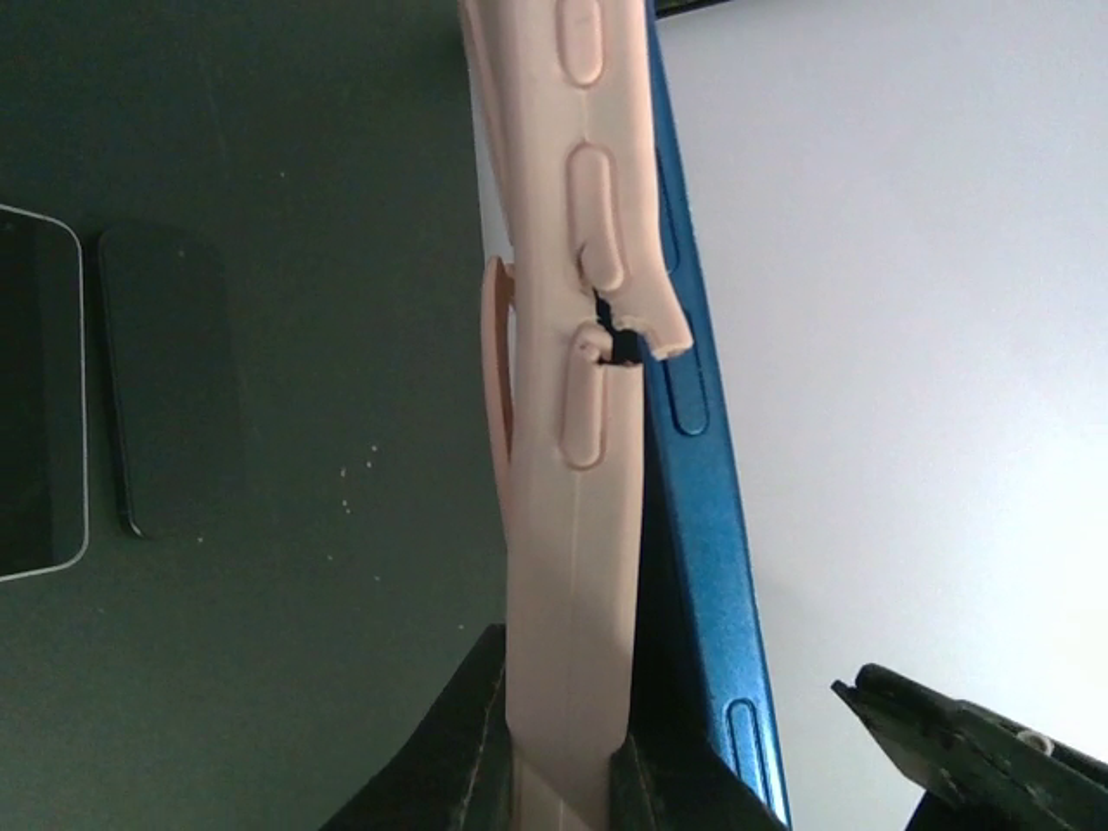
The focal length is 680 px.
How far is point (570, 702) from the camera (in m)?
0.060
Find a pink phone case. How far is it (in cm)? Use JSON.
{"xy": [572, 520], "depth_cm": 5.9}
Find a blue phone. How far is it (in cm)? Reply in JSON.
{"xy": [702, 520], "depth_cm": 6.5}
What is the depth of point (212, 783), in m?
0.351
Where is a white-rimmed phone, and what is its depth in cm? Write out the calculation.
Position in the image: (35, 399)
Endpoints: (44, 217), (44, 572)
Size in the image = 572 − 217 = 355 px
True size ≈ 14.8 cm
Depth = focal length × true size ÷ size in the image = 680 × 14.8 ÷ 355 = 28.3 cm
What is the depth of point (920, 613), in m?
0.642
